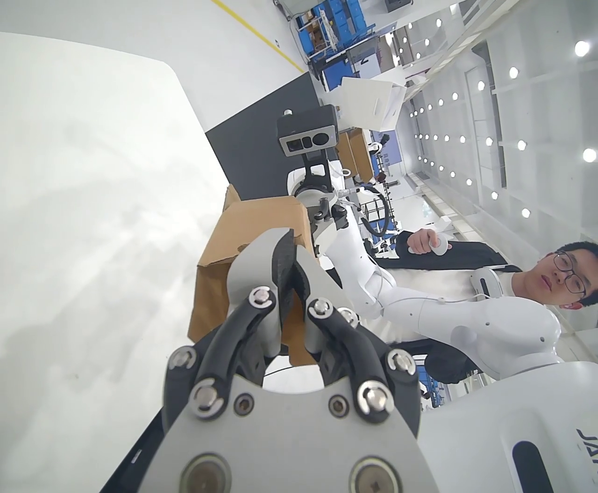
I want to know how far the spot at pixel x=487, y=56 is from the spot at pixel x=433, y=116.
[A] 8.99 metres [B] 17.97 metres [C] 4.50 metres [D] 2.25 metres
Answer:
[D] 2.25 metres
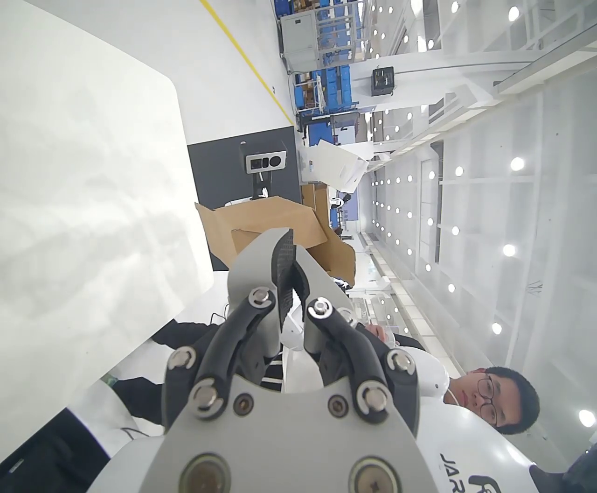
I want to know how far the spot at pixel x=325, y=300 is from the spot at pixel x=123, y=377.
[A] 3.97 metres [B] 1.45 metres [C] 2.40 metres
Answer:
[B] 1.45 metres
